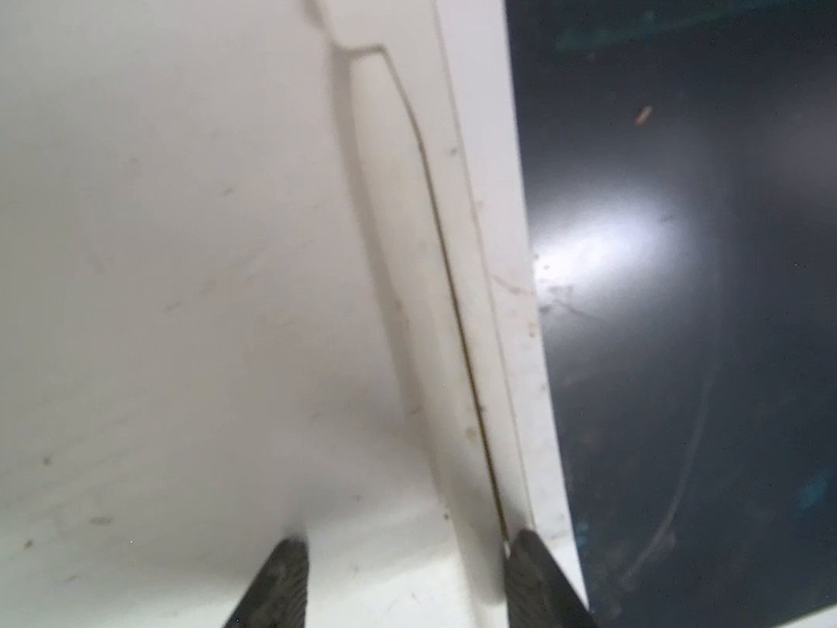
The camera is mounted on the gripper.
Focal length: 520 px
How far would my fingertips travel in a straight line to get to the white-framed tablet in centimeters? No need to be exact. Answer in JSON.
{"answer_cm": 9}

